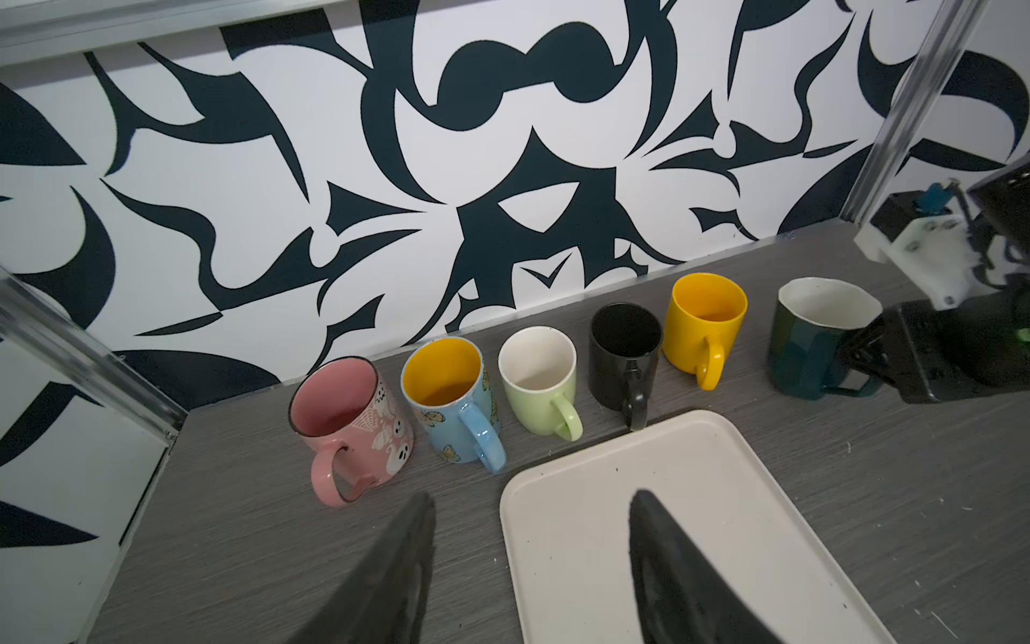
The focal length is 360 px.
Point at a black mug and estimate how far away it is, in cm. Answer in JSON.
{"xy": [624, 325], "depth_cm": 44.1}
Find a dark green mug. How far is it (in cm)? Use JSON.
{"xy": [824, 307], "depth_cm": 39.7}
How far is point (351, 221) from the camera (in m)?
0.454
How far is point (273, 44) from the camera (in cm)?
33.6
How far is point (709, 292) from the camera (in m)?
0.450
